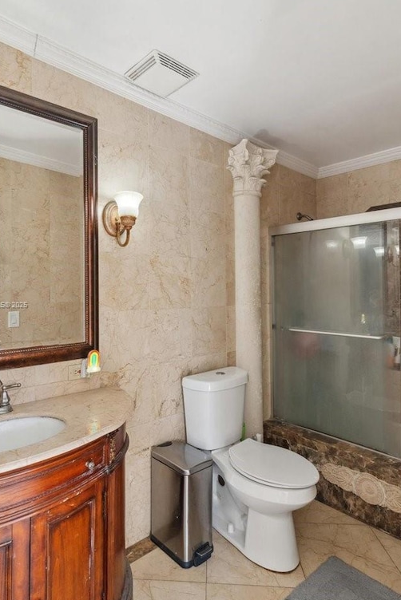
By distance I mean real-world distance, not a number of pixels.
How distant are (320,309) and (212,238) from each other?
3.18 feet

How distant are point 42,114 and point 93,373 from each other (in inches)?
47.8

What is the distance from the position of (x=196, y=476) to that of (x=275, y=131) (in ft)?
7.38

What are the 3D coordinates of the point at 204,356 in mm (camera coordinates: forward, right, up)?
(2316, 19, -364)

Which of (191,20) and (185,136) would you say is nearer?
(191,20)

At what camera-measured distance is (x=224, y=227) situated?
8.07ft

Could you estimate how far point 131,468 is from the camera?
192cm

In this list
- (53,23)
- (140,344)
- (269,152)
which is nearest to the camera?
(53,23)

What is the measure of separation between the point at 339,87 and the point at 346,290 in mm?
1235

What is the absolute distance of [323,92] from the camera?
2.08m

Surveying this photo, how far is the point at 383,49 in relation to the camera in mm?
1747

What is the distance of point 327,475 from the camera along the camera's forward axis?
2.39 metres

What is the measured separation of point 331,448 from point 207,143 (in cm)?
214

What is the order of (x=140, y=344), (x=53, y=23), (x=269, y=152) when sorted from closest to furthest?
(x=53, y=23) → (x=140, y=344) → (x=269, y=152)

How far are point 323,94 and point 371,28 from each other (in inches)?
19.2

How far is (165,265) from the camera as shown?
209cm

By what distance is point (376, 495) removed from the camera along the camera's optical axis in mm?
2169

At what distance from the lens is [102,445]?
4.14ft

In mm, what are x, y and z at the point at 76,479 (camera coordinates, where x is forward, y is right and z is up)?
(1153, -410, -594)

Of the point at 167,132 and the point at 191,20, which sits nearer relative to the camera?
the point at 191,20

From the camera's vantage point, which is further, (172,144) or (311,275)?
(311,275)

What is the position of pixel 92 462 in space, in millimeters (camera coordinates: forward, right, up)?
(1214, -376, -563)

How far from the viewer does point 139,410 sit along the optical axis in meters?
1.95
